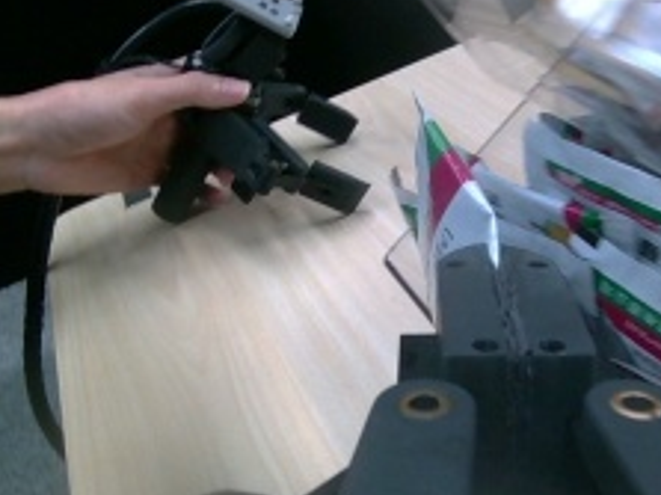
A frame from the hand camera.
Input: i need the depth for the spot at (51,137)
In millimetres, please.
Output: 382 mm, roughly.
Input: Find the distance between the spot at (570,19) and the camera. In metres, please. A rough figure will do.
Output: Somewhere near 0.12 m.
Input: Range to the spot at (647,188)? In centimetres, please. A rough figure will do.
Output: The camera is 16 cm from the spot at (647,188).
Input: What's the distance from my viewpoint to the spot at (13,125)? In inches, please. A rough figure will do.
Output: Depth: 15 in.
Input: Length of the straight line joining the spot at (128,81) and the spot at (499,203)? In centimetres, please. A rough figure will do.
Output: roughly 25 cm
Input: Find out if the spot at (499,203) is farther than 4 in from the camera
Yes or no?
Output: yes
